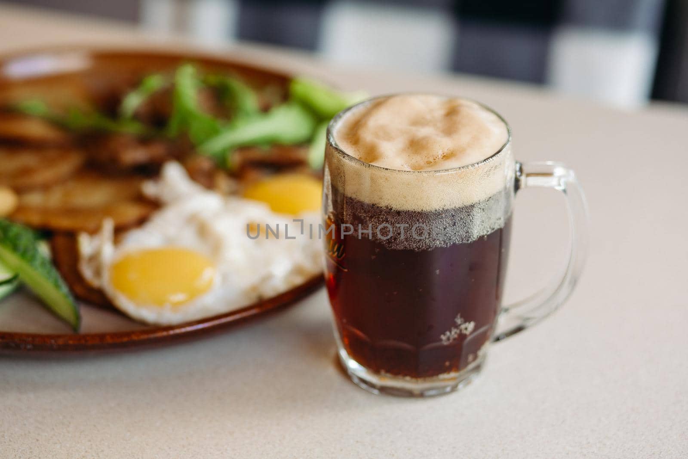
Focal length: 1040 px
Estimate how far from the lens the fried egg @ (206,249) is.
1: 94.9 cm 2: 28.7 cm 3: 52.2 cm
3
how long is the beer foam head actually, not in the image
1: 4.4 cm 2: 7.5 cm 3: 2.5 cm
2
